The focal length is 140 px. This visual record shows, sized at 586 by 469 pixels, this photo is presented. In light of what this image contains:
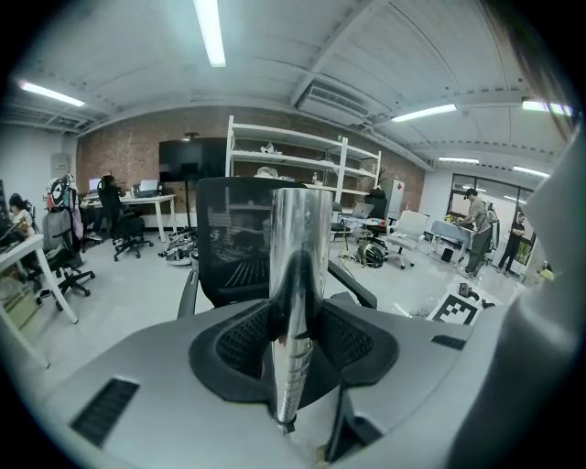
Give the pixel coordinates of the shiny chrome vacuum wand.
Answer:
[299, 260]

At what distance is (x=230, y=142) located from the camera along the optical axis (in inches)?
73.81

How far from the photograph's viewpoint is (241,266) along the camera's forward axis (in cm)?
54.0

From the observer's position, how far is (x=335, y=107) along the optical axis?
7.197 feet

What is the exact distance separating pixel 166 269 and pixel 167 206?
1765 millimetres

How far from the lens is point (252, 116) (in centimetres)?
238.6

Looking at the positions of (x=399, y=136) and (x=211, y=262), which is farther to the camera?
(x=399, y=136)

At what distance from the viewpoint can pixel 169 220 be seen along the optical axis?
2.445 m

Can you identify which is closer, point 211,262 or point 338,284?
point 211,262

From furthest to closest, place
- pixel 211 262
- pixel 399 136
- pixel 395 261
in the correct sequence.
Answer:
pixel 399 136, pixel 395 261, pixel 211 262

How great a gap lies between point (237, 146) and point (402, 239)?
3.608 m

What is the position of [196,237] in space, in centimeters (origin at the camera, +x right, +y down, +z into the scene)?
(-150.5, 8.7, 194.7)

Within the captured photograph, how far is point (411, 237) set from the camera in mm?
1999

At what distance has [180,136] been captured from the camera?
2061 millimetres

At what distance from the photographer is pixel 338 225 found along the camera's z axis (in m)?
2.492

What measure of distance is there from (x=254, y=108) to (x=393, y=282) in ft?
13.311

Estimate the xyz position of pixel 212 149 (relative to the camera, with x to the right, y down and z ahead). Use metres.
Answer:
(-1.373, -1.439, 2.026)

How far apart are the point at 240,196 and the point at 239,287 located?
1.253 feet
